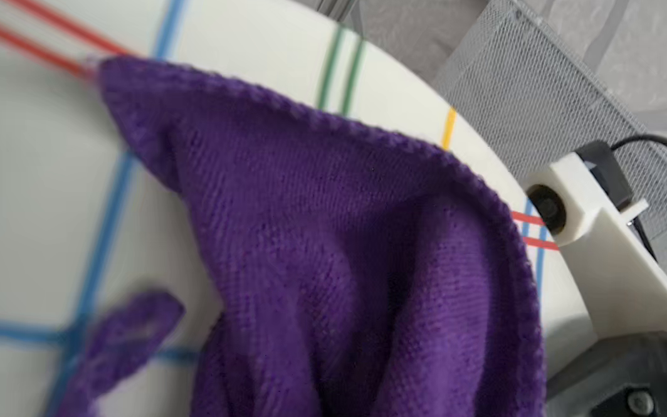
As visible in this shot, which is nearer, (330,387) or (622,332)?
(330,387)

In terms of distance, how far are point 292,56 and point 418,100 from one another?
4.2 centimetres

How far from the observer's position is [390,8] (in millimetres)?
695

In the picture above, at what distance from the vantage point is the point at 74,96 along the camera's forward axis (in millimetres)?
90

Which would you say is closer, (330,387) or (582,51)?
(330,387)

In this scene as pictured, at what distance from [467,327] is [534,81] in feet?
1.87

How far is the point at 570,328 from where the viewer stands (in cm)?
14.3

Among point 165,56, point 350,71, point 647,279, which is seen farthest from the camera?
point 647,279

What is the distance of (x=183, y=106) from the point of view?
0.09 metres

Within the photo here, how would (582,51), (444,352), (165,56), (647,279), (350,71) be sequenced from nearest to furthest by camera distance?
(444,352), (165,56), (350,71), (647,279), (582,51)

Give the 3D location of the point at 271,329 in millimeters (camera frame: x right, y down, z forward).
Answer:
(-12, 23, 85)

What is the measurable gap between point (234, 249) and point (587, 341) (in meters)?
0.13

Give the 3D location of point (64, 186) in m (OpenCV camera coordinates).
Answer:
(-0.049, -0.003, 0.086)

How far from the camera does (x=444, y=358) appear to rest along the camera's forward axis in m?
0.08

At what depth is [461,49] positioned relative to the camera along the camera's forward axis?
57.7 centimetres

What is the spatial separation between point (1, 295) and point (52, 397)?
0.74 inches

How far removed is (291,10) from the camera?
119 millimetres

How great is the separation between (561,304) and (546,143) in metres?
0.49

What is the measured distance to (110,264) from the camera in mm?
87

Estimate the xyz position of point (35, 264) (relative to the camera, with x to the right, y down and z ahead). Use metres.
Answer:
(-0.052, 0.010, 0.081)

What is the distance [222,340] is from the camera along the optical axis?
0.288 ft

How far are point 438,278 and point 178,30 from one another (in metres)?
0.08

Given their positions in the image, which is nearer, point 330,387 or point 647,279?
point 330,387
